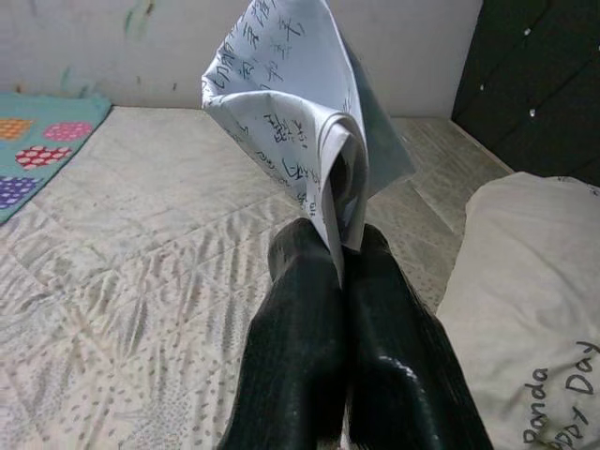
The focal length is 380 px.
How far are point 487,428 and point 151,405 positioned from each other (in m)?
0.396

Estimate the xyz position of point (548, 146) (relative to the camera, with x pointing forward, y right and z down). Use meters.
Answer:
(0.960, 0.630, -0.192)

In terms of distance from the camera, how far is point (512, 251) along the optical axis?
0.543m

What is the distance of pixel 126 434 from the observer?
16.77 inches

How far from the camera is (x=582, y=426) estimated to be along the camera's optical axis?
0.397 metres

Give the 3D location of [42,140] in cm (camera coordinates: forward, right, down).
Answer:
(101.9, -70.2, -22.3)

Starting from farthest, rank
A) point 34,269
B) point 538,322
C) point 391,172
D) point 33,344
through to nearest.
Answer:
1. point 34,269
2. point 33,344
3. point 538,322
4. point 391,172

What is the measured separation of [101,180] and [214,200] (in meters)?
0.281

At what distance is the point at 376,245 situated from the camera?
7.7 cm

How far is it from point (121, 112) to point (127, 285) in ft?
2.700

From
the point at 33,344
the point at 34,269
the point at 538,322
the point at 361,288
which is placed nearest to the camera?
the point at 361,288

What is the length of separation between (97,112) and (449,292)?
3.827 ft

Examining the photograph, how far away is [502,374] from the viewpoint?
42.7cm

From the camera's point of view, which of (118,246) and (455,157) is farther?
(455,157)

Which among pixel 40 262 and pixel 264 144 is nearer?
pixel 264 144

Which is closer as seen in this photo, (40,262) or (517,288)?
(517,288)

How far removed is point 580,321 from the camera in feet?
1.402

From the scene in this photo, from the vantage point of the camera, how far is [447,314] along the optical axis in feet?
1.717

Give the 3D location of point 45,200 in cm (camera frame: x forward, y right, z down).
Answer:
(80.0, -54.5, -4.7)

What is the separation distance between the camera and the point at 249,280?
0.643 metres

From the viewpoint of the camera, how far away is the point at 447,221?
2.809 ft

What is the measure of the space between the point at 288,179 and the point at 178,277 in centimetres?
58.8

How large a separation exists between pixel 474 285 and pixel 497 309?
2.34 inches
